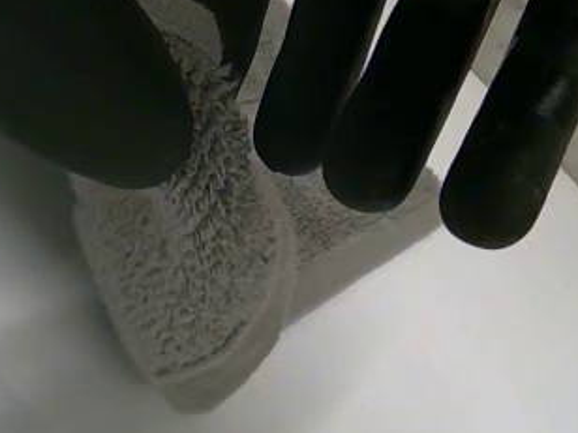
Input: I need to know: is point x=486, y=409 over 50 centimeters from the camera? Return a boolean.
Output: False
